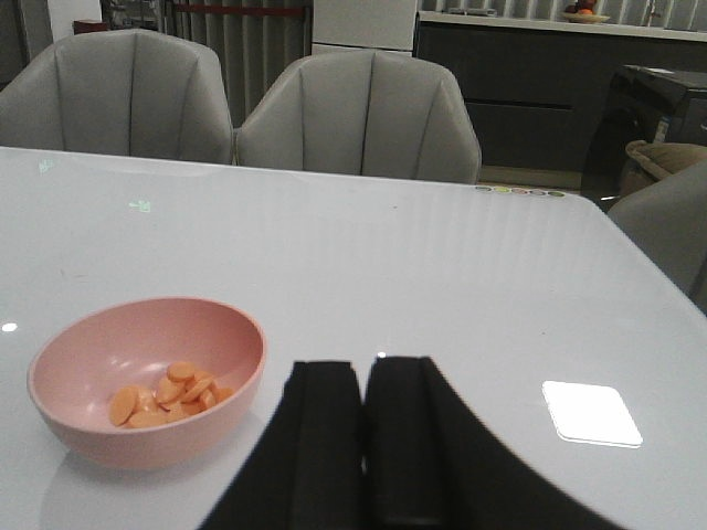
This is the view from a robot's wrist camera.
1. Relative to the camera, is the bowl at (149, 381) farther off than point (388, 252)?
no
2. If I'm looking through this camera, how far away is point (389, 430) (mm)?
96 mm
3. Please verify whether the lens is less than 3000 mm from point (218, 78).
yes
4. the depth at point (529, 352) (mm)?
466 mm
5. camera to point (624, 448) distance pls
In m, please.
0.372 m
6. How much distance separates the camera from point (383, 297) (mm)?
535 mm
